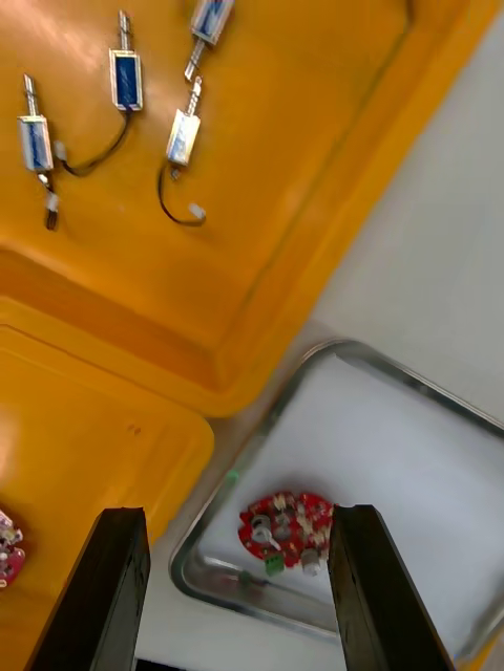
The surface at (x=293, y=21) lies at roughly 258 mm from the camera.
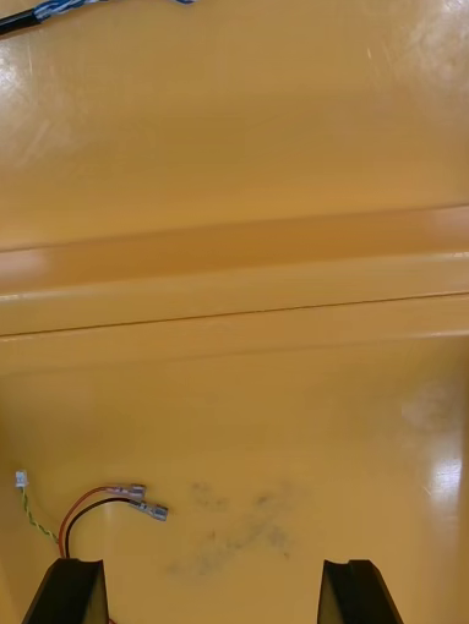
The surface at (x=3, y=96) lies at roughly 197 mm from the camera.
